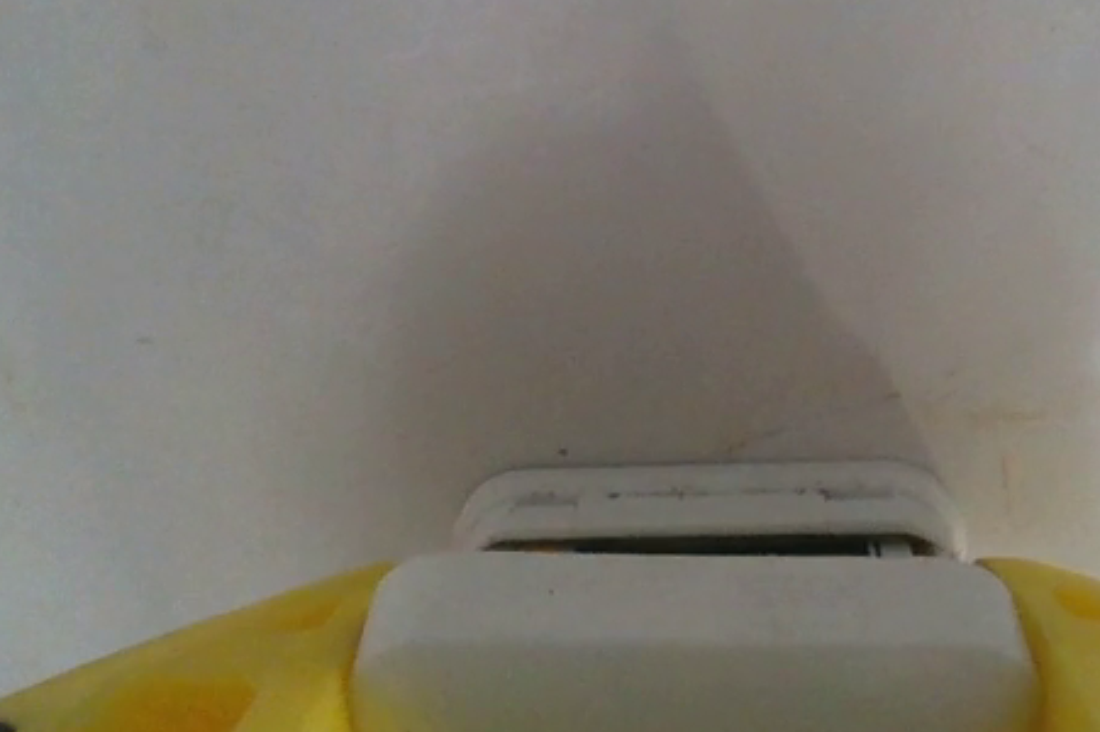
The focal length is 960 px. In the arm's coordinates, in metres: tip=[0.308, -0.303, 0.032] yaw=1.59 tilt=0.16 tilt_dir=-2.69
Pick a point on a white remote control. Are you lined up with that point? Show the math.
White remote control: at (706, 508)
Spot straight below the gripper: (697, 614)
Gap right in the picture ≈ 0.000 m
Gap up in the picture ≈ 0.008 m
Picture right, in the arm's axes = (cos(yaw), sin(yaw)) = (cos(1.59), sin(1.59)) = (-0.019, 1.000)
Picture up, in the arm's axes = (-sin(yaw), cos(yaw)) = (-1.000, -0.019)
Move = gap right × picture right + gap up × picture up = 0.000 × (-0.019, 1.000) + 0.008 × (-1.000, -0.019) = (-0.008, 0.000) m
Target = tip + move = (0.308, -0.303) + (-0.008, 0.000) = (0.300, -0.303) m
Length of the move = √((-0.008)² + 0.000²) = 0.008 m
Lined up (within 0.02 m)? 0.008 < 0.02, so yes
